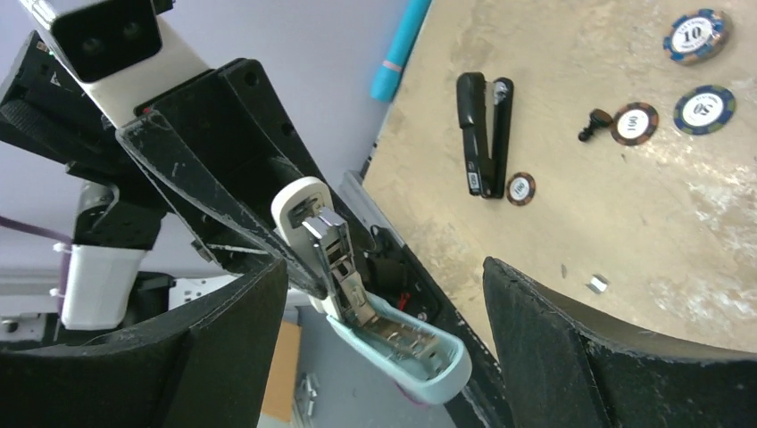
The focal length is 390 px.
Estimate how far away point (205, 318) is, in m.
0.089
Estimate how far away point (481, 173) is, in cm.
45.9
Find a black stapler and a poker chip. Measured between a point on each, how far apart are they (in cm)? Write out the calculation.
Black stapler: pixel (485, 97), depth ≈ 45.8 cm
Poker chip: pixel (705, 107), depth ≈ 30.7 cm
Difference in the image plane ≈ 14.9 cm
Depth difference = 45.8 − 30.7 = 15.1 cm
Straight-line distance = √(difference in the image plane² + depth difference²) = √(14.9² + 15.1²) = 21.2 cm
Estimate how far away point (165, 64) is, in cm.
20.1
